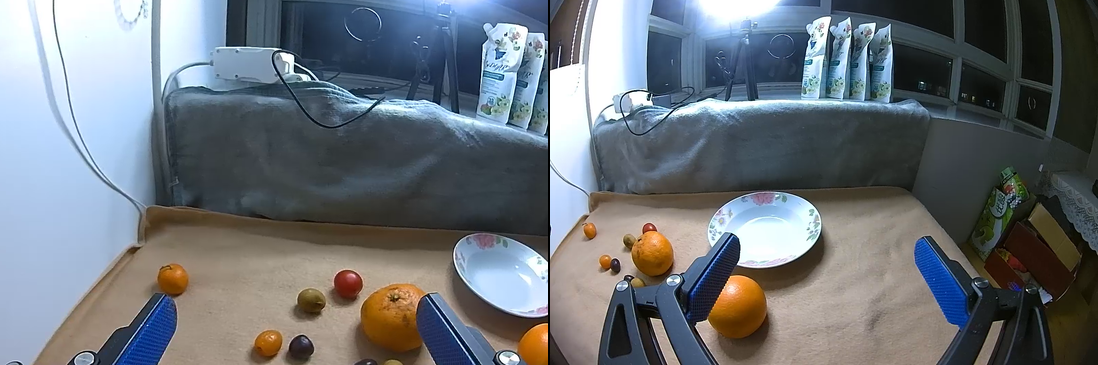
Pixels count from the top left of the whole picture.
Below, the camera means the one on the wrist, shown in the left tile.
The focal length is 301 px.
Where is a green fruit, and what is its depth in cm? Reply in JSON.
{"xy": [312, 300], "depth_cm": 30.4}
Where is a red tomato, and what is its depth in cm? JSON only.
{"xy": [346, 283], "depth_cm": 32.5}
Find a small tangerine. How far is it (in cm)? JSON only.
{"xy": [174, 279], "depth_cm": 31.3}
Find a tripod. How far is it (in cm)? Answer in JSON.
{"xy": [444, 42], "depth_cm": 41.2}
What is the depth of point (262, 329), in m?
0.29
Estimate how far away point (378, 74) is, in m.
1.10
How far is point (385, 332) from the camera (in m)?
0.25
